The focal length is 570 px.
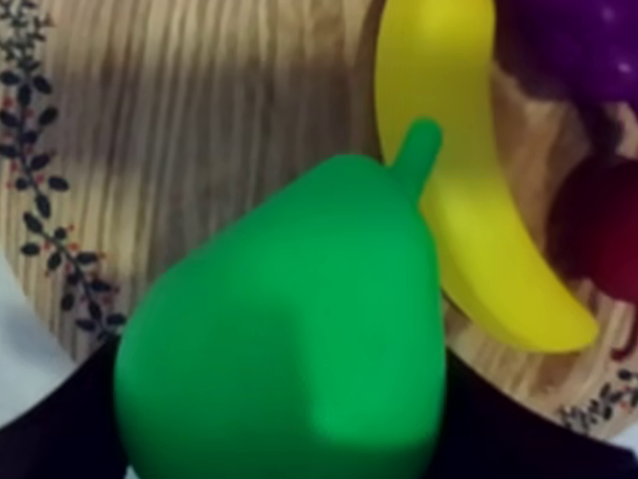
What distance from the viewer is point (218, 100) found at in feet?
0.602

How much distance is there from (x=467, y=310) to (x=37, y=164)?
154 mm

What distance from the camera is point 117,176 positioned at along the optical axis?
0.186 meters

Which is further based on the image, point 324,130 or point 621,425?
point 621,425

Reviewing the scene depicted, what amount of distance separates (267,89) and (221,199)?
4.1 centimetres

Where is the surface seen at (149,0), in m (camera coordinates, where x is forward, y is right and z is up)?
(0.169, -0.054, 0.079)

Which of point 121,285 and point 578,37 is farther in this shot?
point 121,285

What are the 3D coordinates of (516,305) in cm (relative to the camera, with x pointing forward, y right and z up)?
(17.5, 6.4, -2.1)

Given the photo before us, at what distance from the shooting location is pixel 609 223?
0.549ft

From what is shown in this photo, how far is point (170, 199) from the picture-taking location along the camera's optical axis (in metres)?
0.192

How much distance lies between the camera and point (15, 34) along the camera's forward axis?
0.534 feet

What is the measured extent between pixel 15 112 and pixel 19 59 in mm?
19

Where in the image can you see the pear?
(286, 352)

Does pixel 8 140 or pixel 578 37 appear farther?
pixel 8 140

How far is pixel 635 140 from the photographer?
192 millimetres

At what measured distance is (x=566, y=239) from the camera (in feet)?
0.661

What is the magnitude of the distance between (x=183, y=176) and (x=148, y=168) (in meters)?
0.012

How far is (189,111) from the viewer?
0.183 metres
